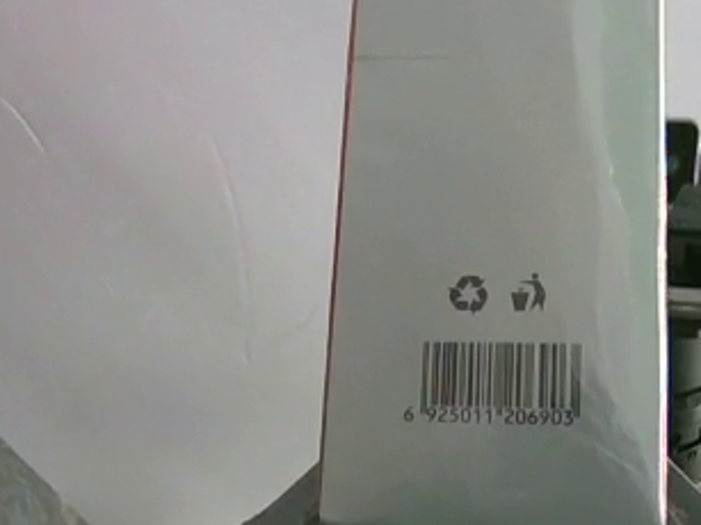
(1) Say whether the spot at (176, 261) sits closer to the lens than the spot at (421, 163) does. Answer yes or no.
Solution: no
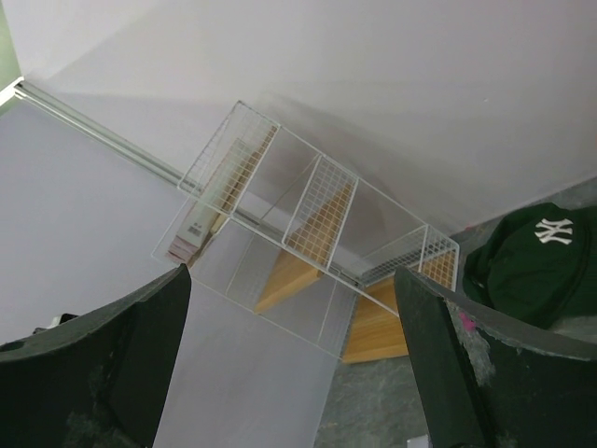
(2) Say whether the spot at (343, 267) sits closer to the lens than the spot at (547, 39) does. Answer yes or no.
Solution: no
